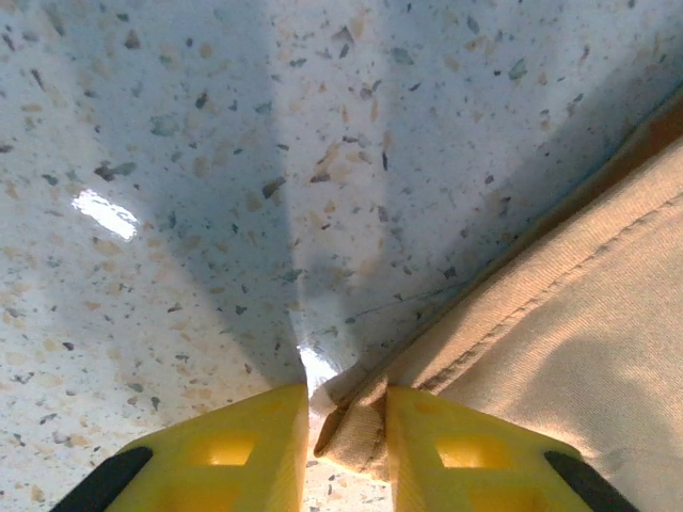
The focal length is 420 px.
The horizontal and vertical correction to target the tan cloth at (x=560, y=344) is 48 millimetres right and 13 millimetres up.
